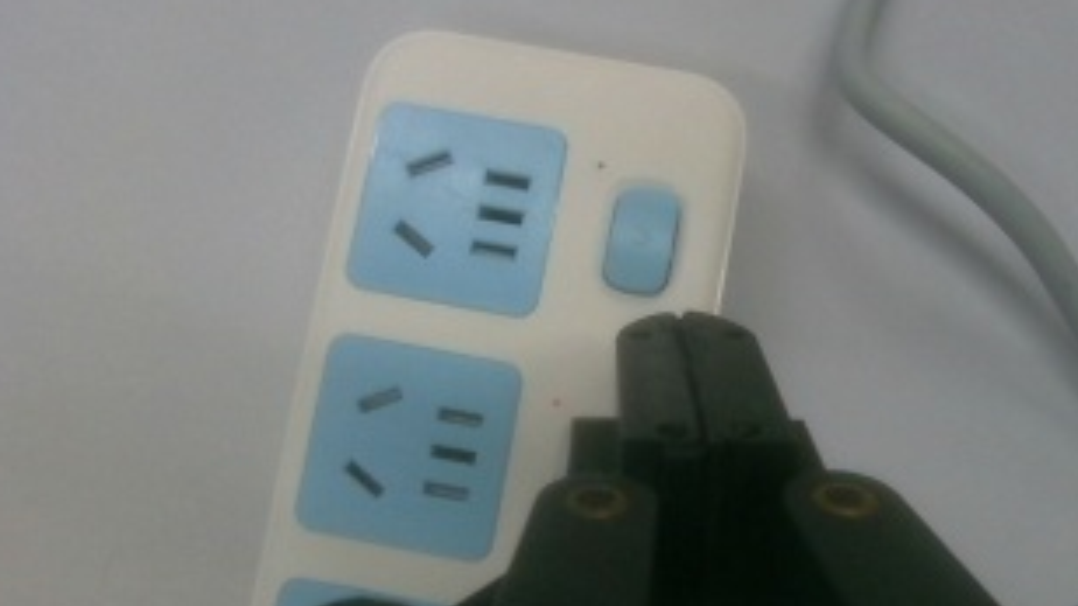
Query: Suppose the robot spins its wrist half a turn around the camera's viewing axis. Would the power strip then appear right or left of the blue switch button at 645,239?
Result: right
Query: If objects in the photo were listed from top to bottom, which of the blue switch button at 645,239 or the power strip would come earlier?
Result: the blue switch button
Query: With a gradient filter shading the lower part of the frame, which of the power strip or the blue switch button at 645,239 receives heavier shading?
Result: the power strip
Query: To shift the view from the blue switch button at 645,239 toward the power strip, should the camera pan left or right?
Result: left
